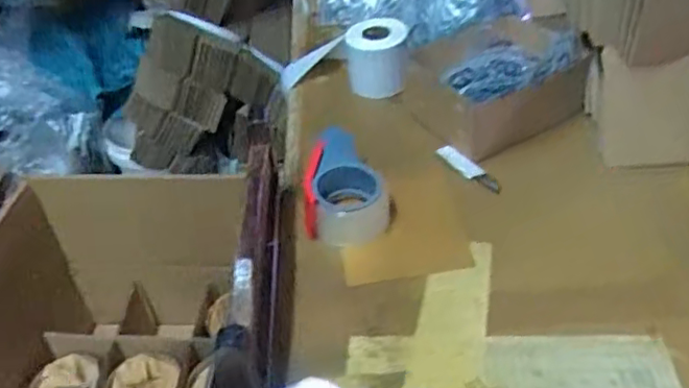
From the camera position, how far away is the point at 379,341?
25.21 inches

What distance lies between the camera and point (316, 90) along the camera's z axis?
1.000m

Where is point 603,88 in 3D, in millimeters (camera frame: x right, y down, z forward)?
(321, -131, 799)

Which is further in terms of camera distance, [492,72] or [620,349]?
[492,72]

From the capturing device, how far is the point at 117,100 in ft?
5.498

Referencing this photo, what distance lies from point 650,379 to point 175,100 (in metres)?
1.153

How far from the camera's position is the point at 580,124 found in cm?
84.9

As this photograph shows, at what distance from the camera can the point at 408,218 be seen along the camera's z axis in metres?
0.752

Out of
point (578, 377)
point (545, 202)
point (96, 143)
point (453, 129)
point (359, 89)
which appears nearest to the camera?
point (578, 377)

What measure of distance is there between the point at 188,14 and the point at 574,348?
40.72 inches

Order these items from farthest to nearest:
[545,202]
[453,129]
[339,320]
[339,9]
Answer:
1. [339,9]
2. [453,129]
3. [545,202]
4. [339,320]

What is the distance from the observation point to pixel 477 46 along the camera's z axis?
930mm

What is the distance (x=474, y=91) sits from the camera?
0.827 metres

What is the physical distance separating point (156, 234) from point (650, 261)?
713 mm

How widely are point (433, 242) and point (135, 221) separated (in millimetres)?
518

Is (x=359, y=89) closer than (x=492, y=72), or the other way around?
(x=492, y=72)

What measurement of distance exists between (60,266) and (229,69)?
58.0 centimetres

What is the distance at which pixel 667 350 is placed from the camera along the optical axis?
1.962 ft

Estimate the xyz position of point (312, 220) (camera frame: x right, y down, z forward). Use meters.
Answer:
(-0.036, 0.030, 0.729)

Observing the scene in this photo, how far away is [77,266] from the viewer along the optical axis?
108.6 centimetres

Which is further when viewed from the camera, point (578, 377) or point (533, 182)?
point (533, 182)

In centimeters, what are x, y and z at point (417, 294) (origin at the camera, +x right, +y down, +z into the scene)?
(7.5, 10.4, 66.8)

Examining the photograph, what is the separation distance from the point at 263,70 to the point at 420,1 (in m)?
0.455
